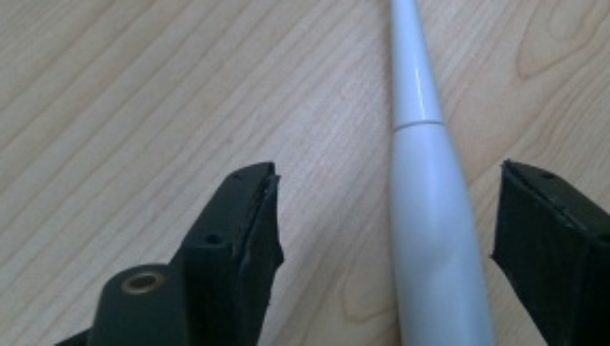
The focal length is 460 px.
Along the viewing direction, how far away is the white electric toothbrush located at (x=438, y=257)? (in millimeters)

125 millimeters.

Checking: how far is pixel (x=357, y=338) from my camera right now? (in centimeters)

14.0 centimeters.

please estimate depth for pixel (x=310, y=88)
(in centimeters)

15.8 centimeters.

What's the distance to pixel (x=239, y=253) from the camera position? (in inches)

2.9 inches.

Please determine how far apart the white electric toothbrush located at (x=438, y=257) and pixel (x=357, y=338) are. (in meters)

0.037 meters.

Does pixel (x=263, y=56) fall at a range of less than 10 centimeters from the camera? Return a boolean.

False

